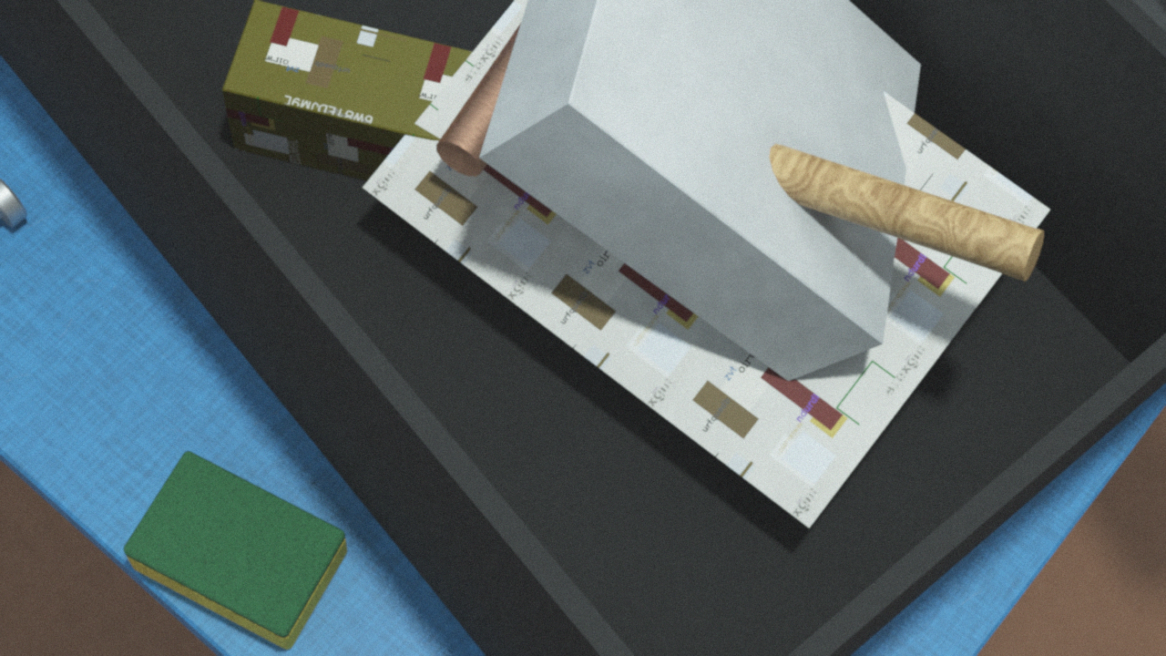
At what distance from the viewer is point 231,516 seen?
90.7 cm

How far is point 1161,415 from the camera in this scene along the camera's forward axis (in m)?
1.885

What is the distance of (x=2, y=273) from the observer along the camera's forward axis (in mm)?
984

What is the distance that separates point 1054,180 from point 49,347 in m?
0.553

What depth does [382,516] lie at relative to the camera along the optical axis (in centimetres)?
92.3

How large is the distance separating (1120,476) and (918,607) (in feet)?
3.213

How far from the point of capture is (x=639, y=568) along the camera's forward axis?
37.16 inches

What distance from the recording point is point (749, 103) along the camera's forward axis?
0.867 metres

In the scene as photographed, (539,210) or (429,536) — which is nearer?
(429,536)

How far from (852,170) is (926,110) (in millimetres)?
193

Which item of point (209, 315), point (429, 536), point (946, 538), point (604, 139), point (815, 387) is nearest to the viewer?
point (946, 538)

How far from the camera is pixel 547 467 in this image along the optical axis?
962mm

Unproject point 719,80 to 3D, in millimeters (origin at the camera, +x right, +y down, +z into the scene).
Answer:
(65, -119, 857)

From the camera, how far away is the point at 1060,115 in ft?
3.044

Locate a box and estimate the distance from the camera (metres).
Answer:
[692, 155], 0.826 metres

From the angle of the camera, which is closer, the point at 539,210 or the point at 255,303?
the point at 255,303

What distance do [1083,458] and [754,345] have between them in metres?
0.220

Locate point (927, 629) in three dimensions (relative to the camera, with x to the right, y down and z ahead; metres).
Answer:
(0.183, 0.160, 0.947)
